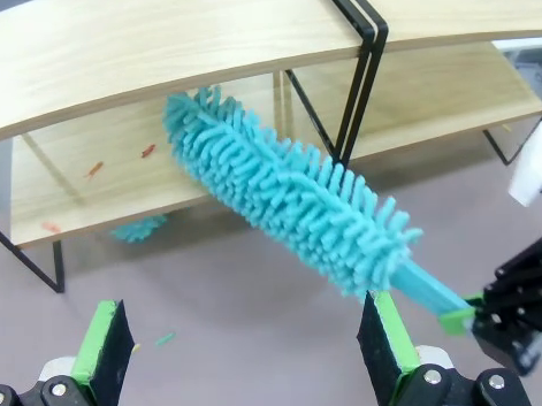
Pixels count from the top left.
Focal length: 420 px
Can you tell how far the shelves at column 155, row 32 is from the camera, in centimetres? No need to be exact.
34 cm
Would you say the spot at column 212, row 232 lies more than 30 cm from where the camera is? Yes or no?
yes
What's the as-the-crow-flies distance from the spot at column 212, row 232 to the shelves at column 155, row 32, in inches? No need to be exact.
13 in
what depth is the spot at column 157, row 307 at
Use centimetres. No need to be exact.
56 cm
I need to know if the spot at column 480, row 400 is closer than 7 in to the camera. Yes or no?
yes
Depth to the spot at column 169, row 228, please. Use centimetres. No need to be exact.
62 cm
